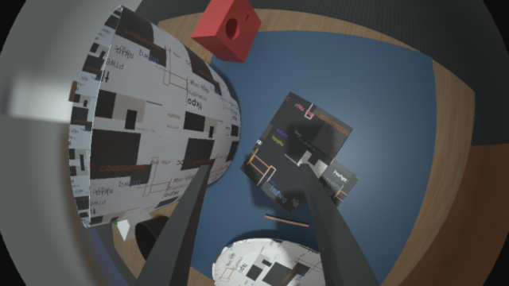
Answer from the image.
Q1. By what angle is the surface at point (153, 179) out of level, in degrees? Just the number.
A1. 89

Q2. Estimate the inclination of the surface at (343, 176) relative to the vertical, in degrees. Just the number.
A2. 90

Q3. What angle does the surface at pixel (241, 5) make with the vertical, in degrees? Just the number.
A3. 0

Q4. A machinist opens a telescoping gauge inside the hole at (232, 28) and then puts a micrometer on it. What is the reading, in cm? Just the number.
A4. 3.3

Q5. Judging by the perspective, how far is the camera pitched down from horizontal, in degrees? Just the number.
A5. 67

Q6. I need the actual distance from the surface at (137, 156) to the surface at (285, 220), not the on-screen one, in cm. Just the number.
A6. 19.8

